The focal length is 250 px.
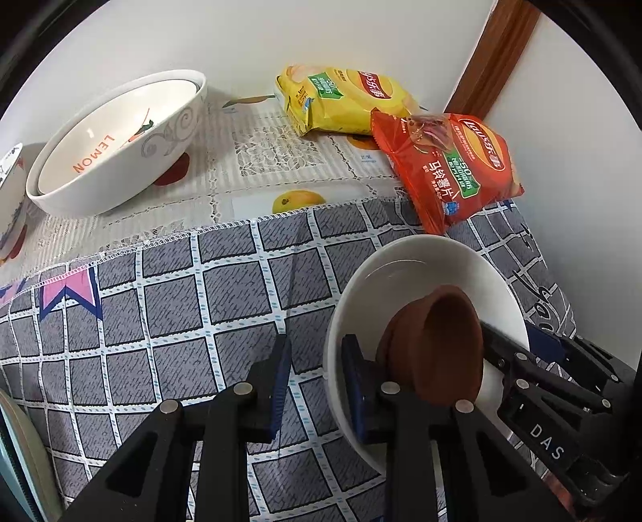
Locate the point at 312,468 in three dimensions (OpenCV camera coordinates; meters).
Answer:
(-0.002, 0.106, 0.109)

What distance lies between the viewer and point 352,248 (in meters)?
0.167

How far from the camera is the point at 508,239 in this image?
8.42 inches

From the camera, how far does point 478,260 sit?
118 mm

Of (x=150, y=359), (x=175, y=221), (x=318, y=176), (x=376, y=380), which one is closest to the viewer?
(x=376, y=380)

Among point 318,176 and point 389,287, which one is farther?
point 318,176

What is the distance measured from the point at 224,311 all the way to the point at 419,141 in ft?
0.617

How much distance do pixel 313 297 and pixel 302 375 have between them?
47 mm

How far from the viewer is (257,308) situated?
0.465 feet

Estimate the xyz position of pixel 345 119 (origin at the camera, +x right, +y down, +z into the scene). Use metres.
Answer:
(0.028, -0.153, 0.201)

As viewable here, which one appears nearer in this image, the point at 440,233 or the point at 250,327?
the point at 250,327

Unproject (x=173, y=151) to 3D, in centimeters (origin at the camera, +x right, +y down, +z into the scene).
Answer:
(-10.6, -9.4, 14.2)

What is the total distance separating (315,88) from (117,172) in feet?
0.595

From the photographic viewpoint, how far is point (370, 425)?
0.064 m

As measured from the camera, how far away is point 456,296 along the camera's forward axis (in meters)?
0.110

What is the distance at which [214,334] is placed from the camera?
132 mm

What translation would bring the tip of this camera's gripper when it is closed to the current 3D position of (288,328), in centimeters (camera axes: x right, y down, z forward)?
(-1.6, -0.6, 1.1)

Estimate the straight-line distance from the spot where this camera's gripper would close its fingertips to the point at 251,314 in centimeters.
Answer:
4.1

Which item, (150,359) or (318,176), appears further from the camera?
(318,176)

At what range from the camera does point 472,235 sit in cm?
20.6

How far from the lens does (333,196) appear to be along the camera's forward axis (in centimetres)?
18.0

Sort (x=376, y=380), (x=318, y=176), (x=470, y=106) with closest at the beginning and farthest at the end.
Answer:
(x=376, y=380) < (x=318, y=176) < (x=470, y=106)

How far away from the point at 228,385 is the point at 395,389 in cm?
9.2

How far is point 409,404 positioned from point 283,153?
0.218 metres

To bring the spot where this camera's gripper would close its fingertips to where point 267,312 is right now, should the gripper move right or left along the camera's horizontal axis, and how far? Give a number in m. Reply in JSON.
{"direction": "left", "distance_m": 0.029}

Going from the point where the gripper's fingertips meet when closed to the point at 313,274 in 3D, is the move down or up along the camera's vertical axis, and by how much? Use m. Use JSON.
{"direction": "up", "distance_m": 0.038}

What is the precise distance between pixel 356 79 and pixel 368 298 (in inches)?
9.86
